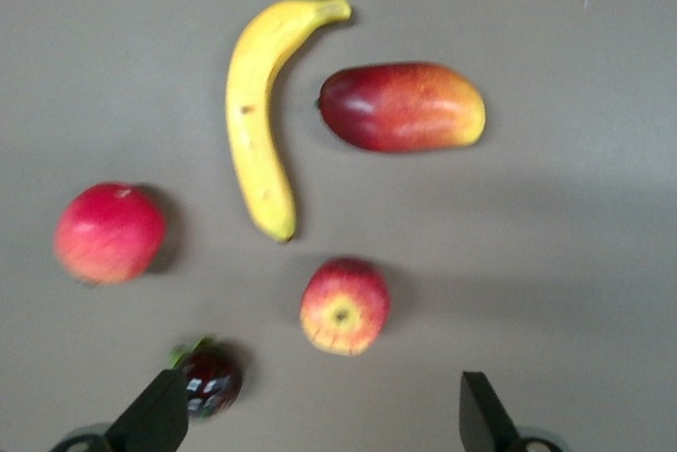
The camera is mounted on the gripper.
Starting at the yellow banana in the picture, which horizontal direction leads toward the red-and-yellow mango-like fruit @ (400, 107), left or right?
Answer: Right.
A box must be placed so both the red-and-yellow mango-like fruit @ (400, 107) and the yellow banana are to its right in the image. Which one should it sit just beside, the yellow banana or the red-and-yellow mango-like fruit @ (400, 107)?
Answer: The yellow banana.
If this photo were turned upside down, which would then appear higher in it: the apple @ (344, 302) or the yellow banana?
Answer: The apple.
